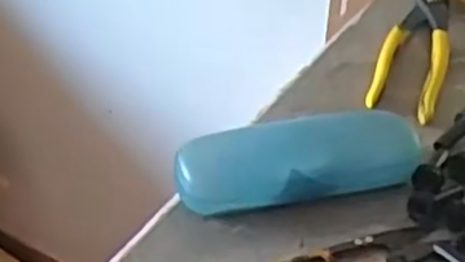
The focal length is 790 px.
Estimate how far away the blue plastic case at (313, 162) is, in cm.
46.2
